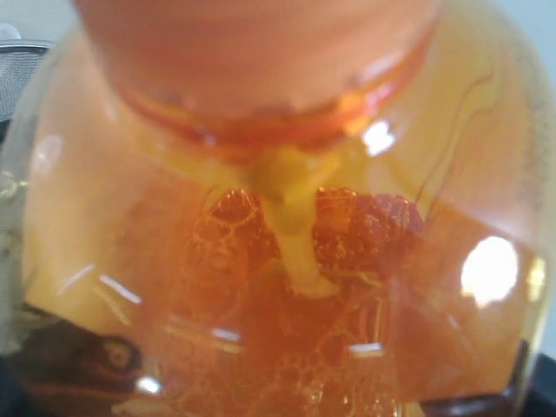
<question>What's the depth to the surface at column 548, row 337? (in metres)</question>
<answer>approx. 0.215 m</answer>
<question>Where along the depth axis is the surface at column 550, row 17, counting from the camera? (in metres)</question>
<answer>approx. 0.322 m</answer>
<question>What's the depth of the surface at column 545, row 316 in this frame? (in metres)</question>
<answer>approx. 0.221 m</answer>
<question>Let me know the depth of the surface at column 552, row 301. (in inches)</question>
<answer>approx. 8.8 in</answer>
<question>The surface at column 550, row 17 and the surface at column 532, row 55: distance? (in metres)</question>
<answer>approx. 0.045 m</answer>
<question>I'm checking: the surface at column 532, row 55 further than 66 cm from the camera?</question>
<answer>no</answer>
